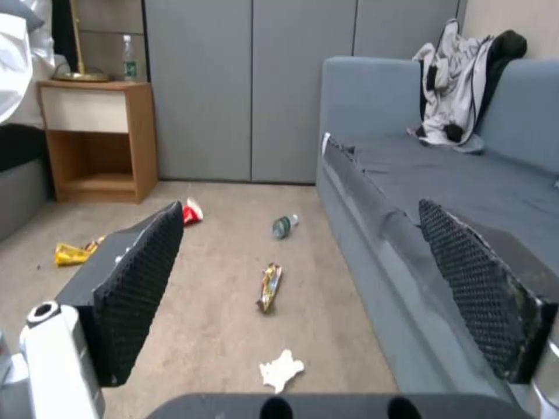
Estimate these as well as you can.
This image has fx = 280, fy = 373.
Depth to the spot at 303,265, please. Answer: It's roughly 105.5 centimeters from the lens.
What is the true 3D distance from the spot at 286,98 to the spot at 262,57? Answer: It comes to 21.1 centimeters.
i need the depth for the spot at 195,272 Answer: I'd estimate 97.9 centimeters.
If I'm looking through this camera, how far away is the spot at 296,286? Answer: 95.2 centimeters or so.
I need to know which is nearer the camera, the spot at 459,359 or the spot at 262,57. Answer: The spot at 459,359 is closer.
